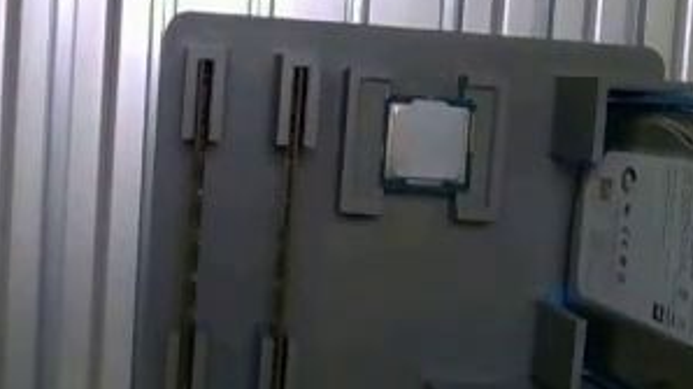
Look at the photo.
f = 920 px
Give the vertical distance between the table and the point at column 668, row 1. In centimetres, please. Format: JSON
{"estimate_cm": 0.0}
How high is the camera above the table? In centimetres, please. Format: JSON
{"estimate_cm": 37.3}
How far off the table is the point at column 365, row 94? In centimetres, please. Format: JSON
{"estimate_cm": 1.5}
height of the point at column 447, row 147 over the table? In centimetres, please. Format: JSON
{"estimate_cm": 1.9}
